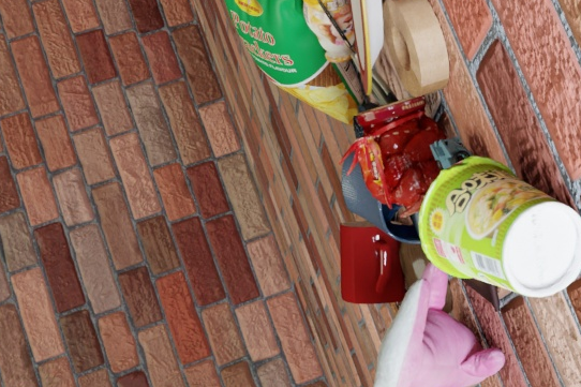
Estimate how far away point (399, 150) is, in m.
0.90
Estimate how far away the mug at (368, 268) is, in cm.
123.9
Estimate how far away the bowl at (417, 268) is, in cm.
118.7
